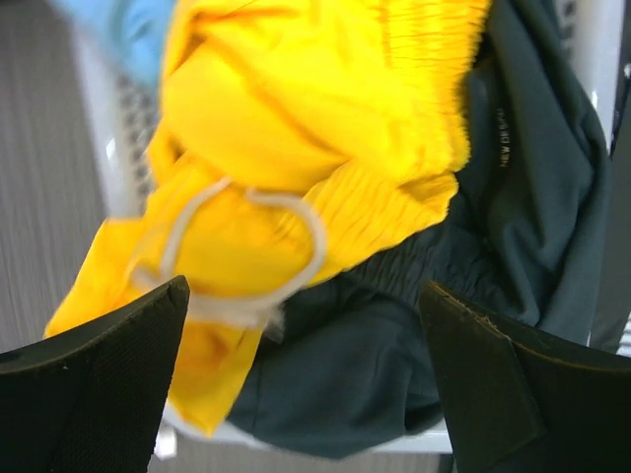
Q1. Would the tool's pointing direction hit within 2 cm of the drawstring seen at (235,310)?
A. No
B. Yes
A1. A

